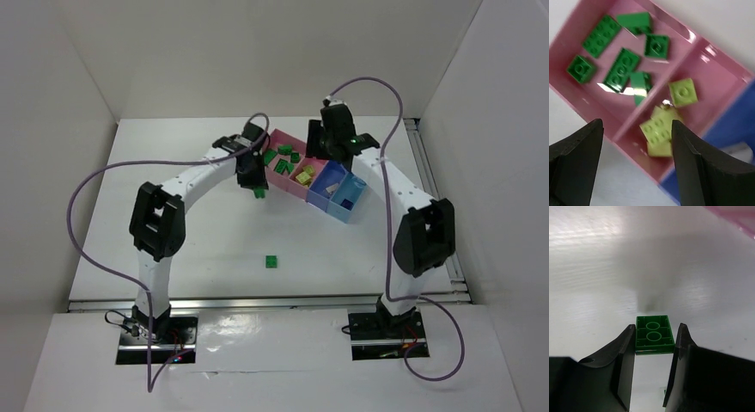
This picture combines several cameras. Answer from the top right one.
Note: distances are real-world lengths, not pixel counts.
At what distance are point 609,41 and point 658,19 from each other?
8.0cm

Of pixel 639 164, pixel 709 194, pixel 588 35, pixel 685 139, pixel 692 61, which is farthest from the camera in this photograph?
pixel 588 35

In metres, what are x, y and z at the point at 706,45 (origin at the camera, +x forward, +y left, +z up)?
(0.260, -0.066, 0.069)

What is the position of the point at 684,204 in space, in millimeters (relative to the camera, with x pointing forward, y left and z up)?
(102, -15, -48)

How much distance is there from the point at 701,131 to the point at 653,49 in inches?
5.09

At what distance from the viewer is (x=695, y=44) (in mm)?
240

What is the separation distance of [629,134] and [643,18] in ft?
0.532

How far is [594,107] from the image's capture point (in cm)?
31.1

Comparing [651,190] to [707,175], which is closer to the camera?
[707,175]

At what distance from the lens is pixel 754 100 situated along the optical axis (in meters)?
0.293

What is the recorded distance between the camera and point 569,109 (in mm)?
352

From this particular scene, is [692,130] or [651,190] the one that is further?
[651,190]

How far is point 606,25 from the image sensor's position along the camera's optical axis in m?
0.319

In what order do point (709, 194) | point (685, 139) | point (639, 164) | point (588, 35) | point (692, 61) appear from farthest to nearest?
point (588, 35)
point (692, 61)
point (639, 164)
point (685, 139)
point (709, 194)

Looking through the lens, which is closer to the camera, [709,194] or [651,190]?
[709,194]

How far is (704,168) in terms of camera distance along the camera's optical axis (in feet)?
0.236

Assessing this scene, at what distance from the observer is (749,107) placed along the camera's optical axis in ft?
0.966

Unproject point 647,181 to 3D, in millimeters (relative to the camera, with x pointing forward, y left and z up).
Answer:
(332, 7, -121)

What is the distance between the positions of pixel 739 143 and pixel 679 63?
0.474 ft

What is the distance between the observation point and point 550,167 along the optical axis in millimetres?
71

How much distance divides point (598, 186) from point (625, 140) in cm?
11.8

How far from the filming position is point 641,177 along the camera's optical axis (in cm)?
33.3

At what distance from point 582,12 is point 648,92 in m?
0.140
